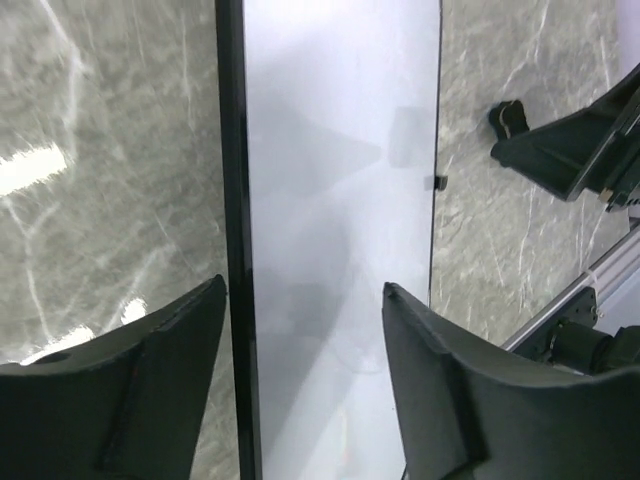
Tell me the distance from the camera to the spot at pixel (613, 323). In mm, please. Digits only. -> 653
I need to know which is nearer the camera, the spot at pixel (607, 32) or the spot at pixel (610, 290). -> spot at pixel (607, 32)
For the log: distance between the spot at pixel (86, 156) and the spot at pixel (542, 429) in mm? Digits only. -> 286
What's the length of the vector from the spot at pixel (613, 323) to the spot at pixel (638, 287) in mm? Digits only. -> 86
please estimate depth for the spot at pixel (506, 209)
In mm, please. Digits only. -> 470
